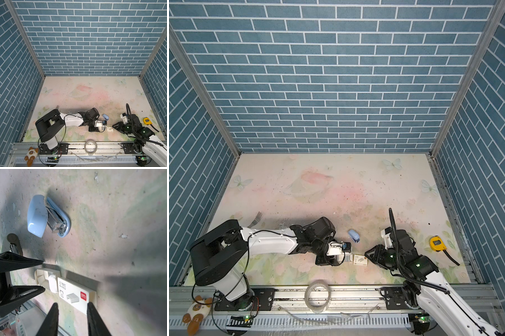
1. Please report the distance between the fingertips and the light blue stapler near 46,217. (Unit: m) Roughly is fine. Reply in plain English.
The gap is 0.09 m.
